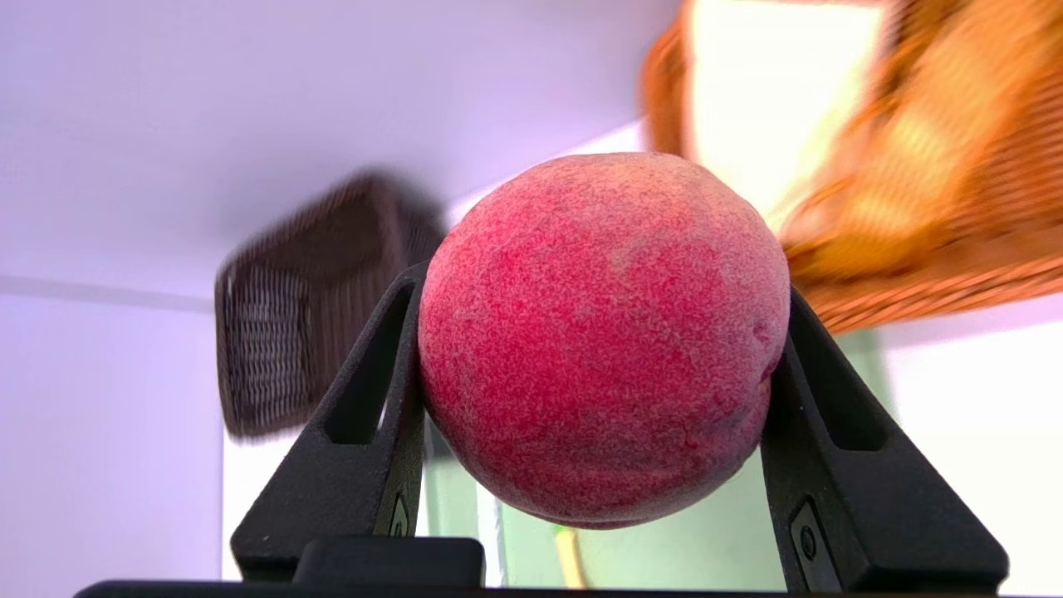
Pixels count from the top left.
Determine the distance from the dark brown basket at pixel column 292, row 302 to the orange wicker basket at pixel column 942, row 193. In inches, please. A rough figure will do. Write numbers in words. twenty-four inches
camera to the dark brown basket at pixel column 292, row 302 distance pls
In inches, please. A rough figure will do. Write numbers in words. twenty-five inches
